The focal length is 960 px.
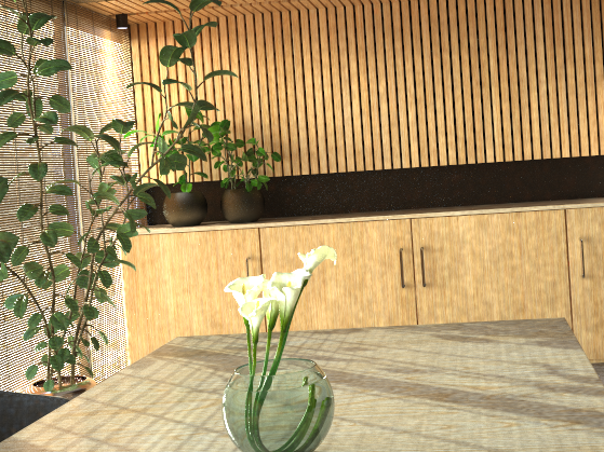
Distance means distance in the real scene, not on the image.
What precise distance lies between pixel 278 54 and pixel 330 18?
21.5 inches

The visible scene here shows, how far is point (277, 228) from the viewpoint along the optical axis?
781 cm

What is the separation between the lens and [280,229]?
7807 mm

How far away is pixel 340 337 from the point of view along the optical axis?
168 inches

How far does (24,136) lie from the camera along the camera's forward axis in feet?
21.4

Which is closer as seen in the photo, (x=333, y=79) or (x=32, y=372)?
(x=32, y=372)

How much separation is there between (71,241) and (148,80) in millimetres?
1995

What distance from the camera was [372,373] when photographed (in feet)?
11.3

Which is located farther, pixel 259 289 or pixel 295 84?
pixel 295 84

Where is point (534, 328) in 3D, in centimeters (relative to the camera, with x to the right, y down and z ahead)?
(100, 44, 408)

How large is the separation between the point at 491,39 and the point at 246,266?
110 inches

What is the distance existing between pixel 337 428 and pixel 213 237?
5224 mm

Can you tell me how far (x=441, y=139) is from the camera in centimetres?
812

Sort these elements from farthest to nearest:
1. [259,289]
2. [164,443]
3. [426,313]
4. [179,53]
[426,313]
[179,53]
[164,443]
[259,289]

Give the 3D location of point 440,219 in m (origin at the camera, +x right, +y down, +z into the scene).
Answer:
(1.10, -0.05, 7.57)

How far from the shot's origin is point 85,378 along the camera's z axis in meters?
6.45

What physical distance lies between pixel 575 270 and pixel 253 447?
5478 mm

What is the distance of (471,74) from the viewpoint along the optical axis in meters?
8.23

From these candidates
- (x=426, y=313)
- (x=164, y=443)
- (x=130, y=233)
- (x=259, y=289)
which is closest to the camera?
(x=259, y=289)

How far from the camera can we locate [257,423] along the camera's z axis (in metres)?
2.40

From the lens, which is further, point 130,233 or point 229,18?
point 229,18

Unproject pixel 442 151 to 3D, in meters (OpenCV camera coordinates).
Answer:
(1.20, -0.64, 8.13)

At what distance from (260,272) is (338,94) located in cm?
169
